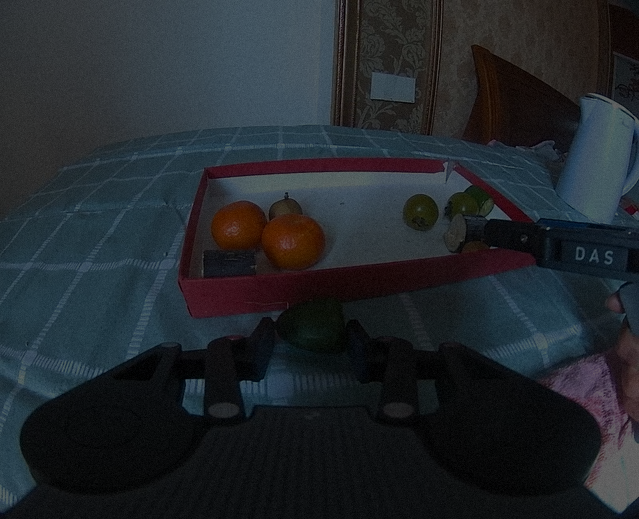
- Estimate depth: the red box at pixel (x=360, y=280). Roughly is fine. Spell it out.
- eighteen centimetres
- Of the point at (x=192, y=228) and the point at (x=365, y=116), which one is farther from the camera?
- the point at (x=365, y=116)
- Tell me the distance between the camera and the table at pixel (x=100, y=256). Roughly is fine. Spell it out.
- twenty-two centimetres
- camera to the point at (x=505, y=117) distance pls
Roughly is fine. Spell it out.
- ninety-five centimetres
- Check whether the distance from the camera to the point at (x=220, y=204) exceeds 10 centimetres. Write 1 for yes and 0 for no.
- 1
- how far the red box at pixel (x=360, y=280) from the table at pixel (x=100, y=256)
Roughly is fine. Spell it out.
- twenty-three centimetres
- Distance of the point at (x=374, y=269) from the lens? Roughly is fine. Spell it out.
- eighteen centimetres
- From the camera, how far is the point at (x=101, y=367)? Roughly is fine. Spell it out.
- fourteen centimetres
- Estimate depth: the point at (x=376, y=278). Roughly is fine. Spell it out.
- eighteen centimetres
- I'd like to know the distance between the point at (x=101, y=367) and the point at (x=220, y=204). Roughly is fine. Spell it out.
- twenty centimetres
